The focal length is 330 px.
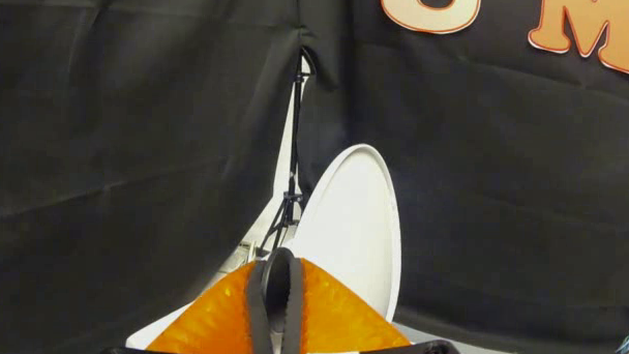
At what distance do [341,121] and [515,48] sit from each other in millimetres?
763

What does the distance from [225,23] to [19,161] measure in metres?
0.64

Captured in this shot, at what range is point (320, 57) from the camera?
115.3cm

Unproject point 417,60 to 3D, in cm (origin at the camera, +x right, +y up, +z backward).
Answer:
(35.5, 42.9, -101.5)

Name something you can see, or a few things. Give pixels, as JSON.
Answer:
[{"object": "white oval plastic toilet lid", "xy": [352, 228]}]

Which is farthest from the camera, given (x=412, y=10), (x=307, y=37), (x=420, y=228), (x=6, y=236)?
(x=420, y=228)

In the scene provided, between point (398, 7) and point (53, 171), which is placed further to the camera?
point (398, 7)

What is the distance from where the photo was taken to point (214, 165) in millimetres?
989

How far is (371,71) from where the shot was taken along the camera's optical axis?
1127 mm

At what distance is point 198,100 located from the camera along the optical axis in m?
0.81

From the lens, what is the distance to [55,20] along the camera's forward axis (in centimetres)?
37.8

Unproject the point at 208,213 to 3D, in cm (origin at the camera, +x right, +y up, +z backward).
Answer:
(-34.4, -14.8, -106.3)

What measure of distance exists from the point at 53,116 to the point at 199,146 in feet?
1.48

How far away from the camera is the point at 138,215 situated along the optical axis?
30.96 inches

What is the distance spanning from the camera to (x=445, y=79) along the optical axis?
99.6 cm

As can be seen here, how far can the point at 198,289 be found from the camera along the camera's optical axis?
3.904 ft

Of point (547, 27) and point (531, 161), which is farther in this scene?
point (531, 161)

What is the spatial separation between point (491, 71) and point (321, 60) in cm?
62.0
